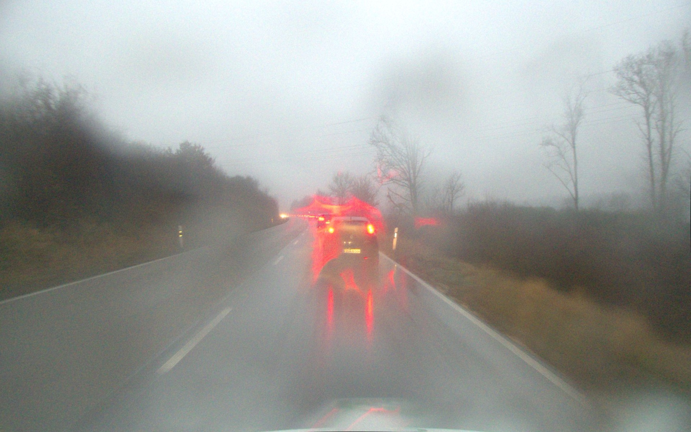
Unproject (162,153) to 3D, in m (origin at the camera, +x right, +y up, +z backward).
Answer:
(-12.89, 3.80, -39.59)

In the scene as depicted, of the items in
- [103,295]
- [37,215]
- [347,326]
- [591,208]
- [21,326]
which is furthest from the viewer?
[591,208]

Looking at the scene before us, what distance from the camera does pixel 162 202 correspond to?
34966 millimetres

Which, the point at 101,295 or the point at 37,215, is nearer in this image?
the point at 101,295

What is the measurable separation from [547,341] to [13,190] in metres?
18.4

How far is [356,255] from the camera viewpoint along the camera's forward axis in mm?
16112

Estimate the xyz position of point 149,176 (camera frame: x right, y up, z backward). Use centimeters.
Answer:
(-1180, 199, -3404)

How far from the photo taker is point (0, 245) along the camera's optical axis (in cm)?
1620

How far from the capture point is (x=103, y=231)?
2364cm

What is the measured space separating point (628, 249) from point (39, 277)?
14777 millimetres

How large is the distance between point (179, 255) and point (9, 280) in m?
8.45

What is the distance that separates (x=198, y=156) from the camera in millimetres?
53886

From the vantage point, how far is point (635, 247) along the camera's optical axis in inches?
577

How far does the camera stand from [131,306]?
31.3 feet

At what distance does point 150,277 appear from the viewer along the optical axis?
13.9 metres

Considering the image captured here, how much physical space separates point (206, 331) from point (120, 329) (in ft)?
3.66

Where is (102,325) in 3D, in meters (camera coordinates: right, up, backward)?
(-3.38, -1.46, -7.89)

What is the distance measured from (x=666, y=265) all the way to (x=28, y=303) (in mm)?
12298

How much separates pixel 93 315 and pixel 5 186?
1391 centimetres

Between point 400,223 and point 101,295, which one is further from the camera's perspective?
point 400,223

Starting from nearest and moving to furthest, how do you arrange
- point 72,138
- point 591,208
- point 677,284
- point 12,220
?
point 677,284 → point 12,220 → point 72,138 → point 591,208

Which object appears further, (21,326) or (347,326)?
(347,326)

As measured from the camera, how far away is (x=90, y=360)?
6.11m
